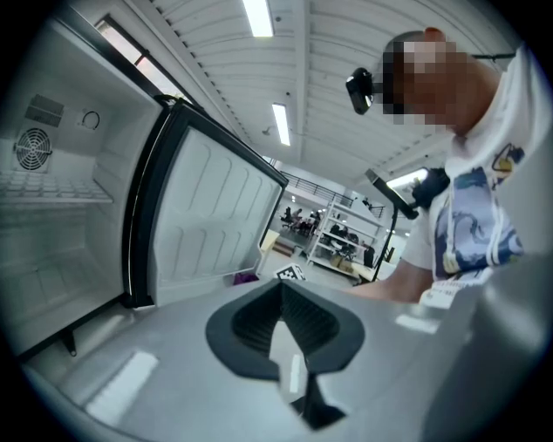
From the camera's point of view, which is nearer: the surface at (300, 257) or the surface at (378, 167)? the surface at (378, 167)
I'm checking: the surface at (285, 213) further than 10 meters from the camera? no
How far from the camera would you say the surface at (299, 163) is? 3.71 meters
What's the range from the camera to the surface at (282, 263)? 2.88 meters
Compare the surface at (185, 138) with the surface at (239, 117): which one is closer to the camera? the surface at (185, 138)
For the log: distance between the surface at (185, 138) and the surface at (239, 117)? 3.42 meters
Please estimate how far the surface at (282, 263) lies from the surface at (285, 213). 1.85 meters
